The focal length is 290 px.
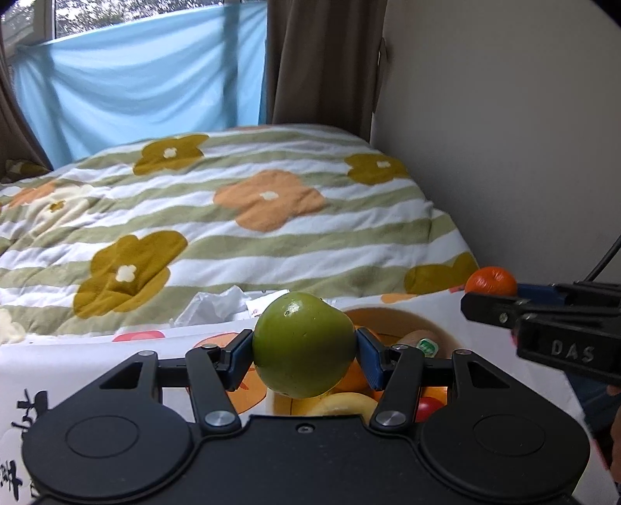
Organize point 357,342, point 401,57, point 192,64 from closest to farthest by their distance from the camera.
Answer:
point 357,342, point 401,57, point 192,64

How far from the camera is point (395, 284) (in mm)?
575

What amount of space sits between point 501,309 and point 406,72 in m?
1.183

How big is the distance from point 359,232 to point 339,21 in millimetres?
1010

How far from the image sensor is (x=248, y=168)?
84.8 centimetres

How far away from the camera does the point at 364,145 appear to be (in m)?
1.078

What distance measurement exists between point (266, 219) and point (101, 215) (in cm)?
50.6

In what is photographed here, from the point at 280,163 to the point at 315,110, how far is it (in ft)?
1.801

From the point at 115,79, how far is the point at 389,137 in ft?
4.324

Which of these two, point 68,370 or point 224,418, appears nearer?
point 224,418

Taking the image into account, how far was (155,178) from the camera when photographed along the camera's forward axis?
0.799m

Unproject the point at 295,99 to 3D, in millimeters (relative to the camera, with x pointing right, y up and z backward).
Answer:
(-44, 771, -1153)

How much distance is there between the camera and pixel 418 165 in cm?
104.2

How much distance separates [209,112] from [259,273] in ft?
3.536

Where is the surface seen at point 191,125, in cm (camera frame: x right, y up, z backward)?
(-56.2, 71.1, -122.4)

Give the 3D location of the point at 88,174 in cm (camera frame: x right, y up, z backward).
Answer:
(-79.5, 34.7, -79.7)

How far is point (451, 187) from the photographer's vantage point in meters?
0.906

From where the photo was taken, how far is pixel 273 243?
2.105 ft

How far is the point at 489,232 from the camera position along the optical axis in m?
0.784

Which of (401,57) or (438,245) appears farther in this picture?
(401,57)

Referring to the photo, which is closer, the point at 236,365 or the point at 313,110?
the point at 236,365

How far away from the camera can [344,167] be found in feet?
2.972

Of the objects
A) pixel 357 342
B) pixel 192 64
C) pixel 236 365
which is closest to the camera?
pixel 236 365
